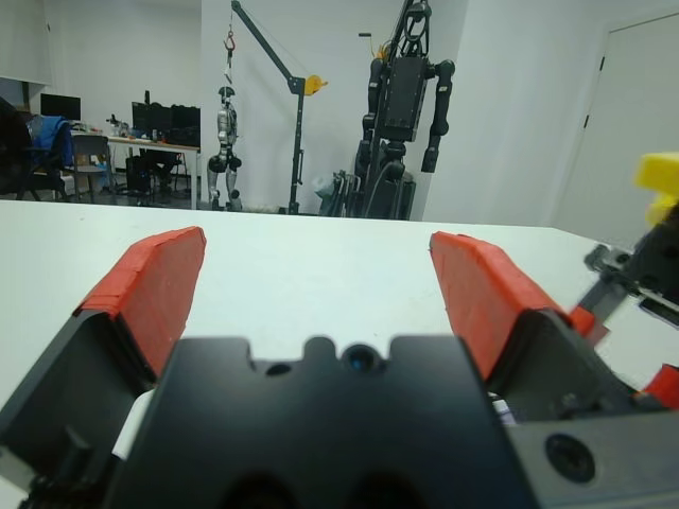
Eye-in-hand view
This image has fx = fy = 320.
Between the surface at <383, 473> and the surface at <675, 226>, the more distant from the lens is the surface at <675, 226>.
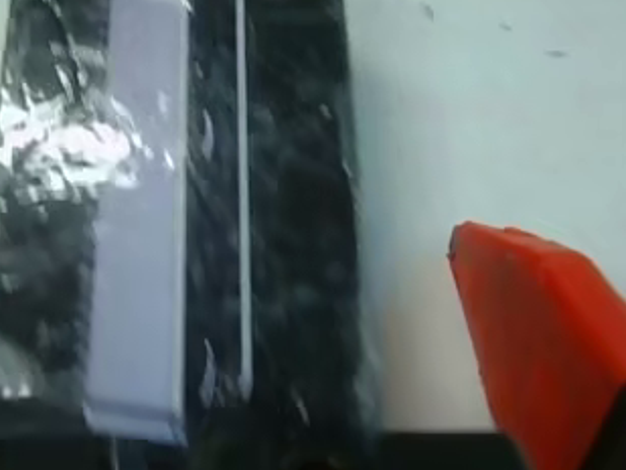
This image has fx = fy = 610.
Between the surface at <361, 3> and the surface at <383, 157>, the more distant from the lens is the surface at <361, 3>.
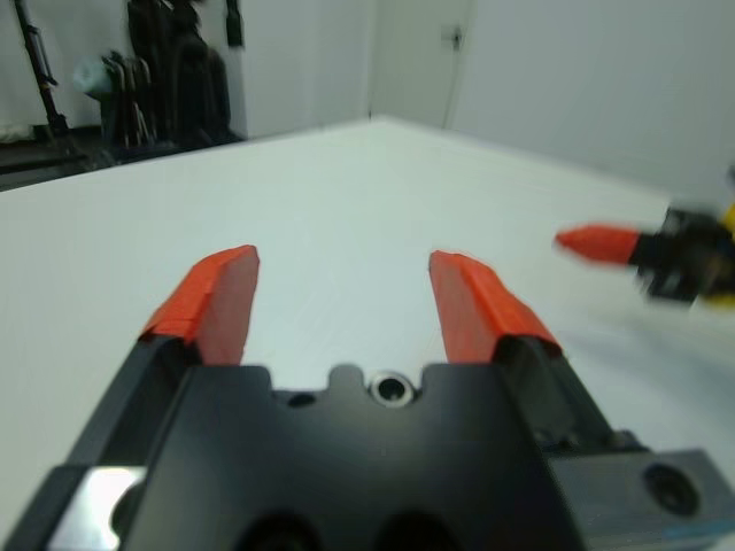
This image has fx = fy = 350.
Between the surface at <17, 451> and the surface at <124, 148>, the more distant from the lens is the surface at <124, 148>.
